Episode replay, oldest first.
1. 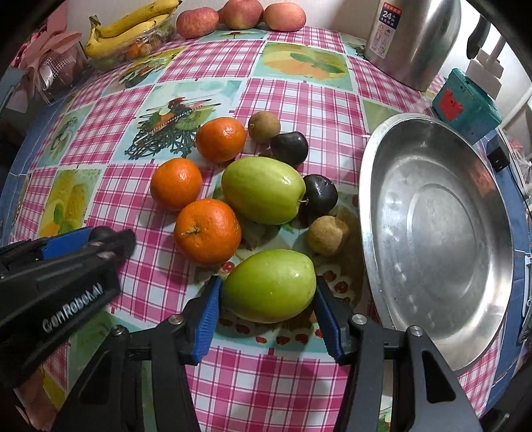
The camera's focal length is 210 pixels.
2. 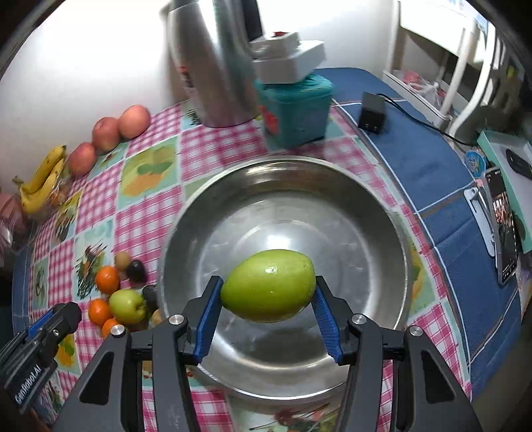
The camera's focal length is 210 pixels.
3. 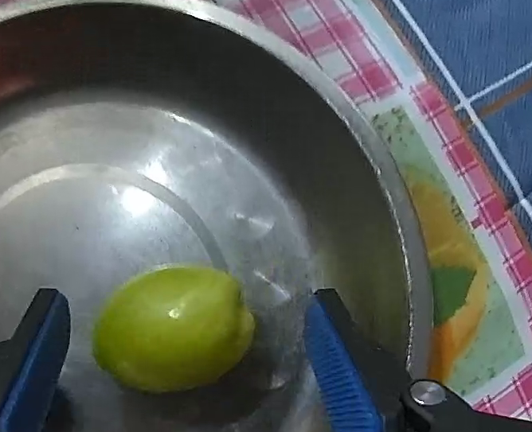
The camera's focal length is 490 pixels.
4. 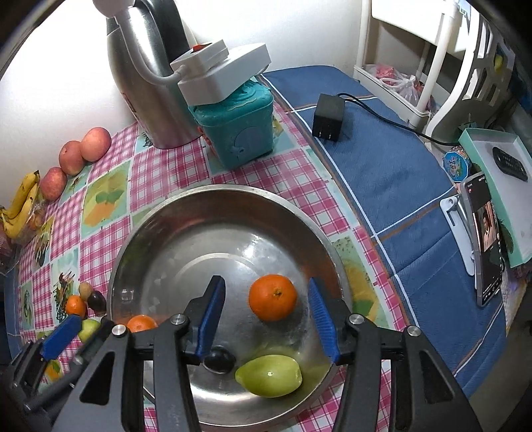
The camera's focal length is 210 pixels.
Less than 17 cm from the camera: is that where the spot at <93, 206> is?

no

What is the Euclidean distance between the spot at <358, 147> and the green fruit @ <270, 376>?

about 28.4 cm

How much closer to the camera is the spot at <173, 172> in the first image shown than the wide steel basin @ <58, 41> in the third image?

5.5 cm

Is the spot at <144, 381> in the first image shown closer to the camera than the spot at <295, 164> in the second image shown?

yes

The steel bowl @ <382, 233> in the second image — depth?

about 17.6 cm

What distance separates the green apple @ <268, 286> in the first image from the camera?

about 9.2 cm

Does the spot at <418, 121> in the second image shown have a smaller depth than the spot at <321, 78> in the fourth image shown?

yes

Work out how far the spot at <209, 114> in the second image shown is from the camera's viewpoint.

about 27.6 cm

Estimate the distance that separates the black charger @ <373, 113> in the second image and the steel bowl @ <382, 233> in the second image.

about 18.4 cm

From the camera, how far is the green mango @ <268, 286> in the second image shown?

about 9.0 cm

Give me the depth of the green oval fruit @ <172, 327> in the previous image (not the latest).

about 13.3 cm

